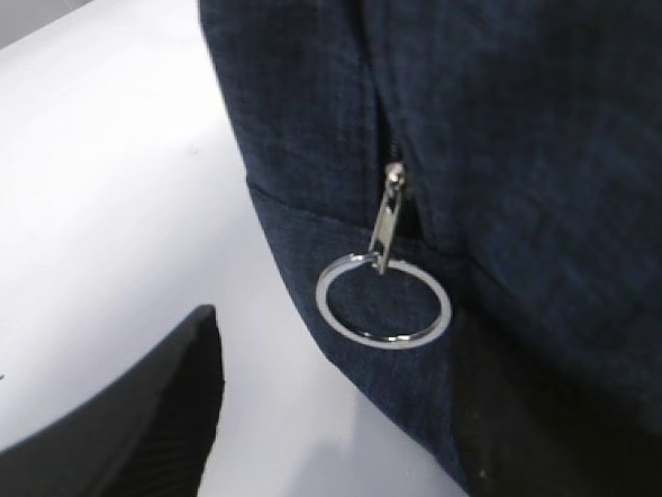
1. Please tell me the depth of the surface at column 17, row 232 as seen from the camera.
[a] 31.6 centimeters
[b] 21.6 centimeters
a
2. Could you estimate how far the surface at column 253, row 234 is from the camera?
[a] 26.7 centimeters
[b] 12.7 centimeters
a
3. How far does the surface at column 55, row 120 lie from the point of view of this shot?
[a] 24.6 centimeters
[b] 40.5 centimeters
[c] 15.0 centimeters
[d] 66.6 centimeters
b
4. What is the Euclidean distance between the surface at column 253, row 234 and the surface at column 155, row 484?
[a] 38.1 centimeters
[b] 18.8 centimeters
b
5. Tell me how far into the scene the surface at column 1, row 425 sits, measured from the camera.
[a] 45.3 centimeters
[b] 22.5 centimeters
b
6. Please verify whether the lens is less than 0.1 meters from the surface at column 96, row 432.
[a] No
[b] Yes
b
